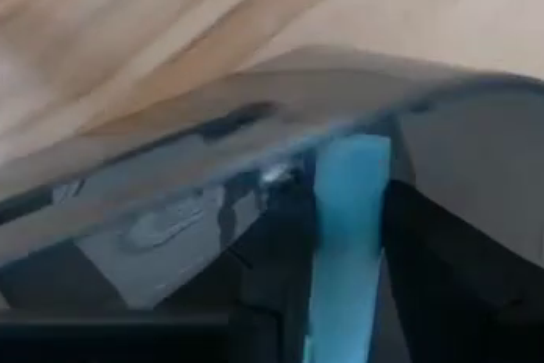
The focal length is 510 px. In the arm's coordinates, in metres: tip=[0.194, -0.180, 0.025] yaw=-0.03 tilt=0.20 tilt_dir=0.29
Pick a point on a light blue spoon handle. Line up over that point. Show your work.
Light blue spoon handle: at (349, 224)
Going straight down, the gripper lands at: (353, 208)
Offset right in the image ≈ -0.005 m
Offset up in the image ≈ 0.005 m (measured in the arm's xy plane; from this camera angle, the point appears below the landing spot)
Image right, in the arm's axes = (cos(yaw), sin(yaw)) = (cos(-0.03), sin(-0.03)) = (1.000, -0.030)
Image up, in the arm's axes = (-sin(yaw), cos(yaw)) = (0.030, 1.000)
Move = offset right × image right + offset up × image up = -0.005 × (1.000, -0.030) + 0.005 × (0.030, 1.000) = (-0.005, 0.005) m
Goal = tip + move = (0.194, -0.180) + (-0.005, 0.005) = (0.189, -0.175) m
Length of the move = √((-0.005)² + 0.005²) = 0.007 m
Lined up before moving (within 0.02 m)? 0.007 < 0.02, so yes
